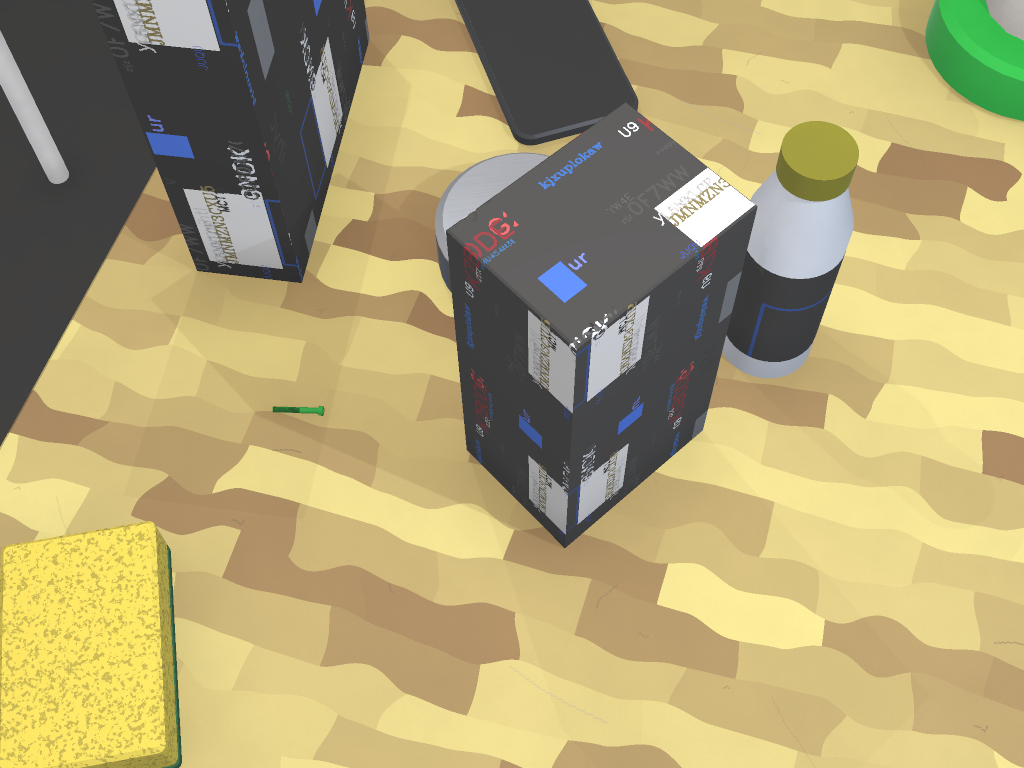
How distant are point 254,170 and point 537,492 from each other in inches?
7.41

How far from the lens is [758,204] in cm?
52.8

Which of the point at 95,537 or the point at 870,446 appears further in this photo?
the point at 870,446

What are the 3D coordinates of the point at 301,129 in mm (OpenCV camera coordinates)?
(-99, -120, 603)

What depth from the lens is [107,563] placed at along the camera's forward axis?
533mm

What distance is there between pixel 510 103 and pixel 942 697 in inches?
14.42

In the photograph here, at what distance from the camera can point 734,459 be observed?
58.6cm

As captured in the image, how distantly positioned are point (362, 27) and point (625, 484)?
305 mm

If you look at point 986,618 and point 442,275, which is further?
point 442,275

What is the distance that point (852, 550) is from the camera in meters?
0.56

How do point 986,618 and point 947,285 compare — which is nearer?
point 986,618

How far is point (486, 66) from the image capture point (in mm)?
701

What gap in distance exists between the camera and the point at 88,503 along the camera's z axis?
579 mm

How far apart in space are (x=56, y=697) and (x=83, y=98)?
146.5 cm

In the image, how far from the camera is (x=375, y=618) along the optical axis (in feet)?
1.80

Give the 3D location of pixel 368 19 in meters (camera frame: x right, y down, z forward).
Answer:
(-0.082, -0.207, 0.730)

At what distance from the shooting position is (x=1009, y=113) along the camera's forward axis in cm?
67.9
